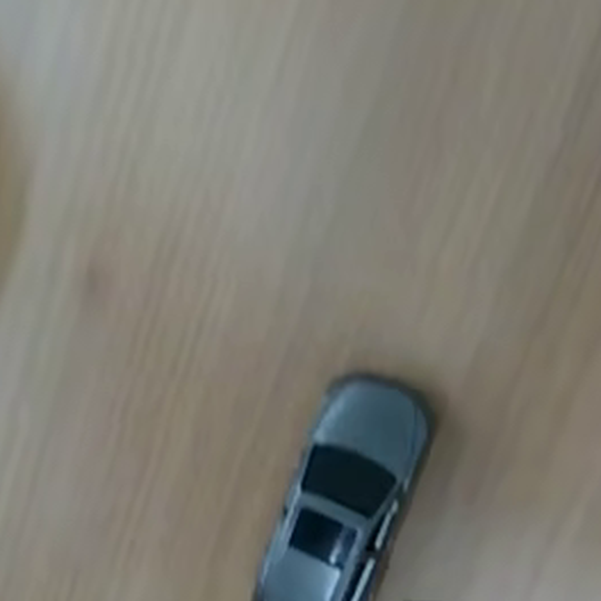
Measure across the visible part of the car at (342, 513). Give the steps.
Actual span: about 2.5 cm
Edges: (287, 494), (392, 532)
Apparent span = sqrt((392 - 287)^2 + (532 - 494)^2) = 112 px
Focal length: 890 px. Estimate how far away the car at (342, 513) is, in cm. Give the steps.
Depth = focal length * actual span / apparent span = 890 * 2.5 / 112 = 19.9 cm
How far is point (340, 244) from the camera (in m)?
0.215
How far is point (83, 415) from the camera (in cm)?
24.7
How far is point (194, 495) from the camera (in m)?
0.234
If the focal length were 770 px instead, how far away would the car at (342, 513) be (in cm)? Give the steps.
Depth = focal length * actual span / apparent span = 770 * 2.5 / 112 = 17.2 cm
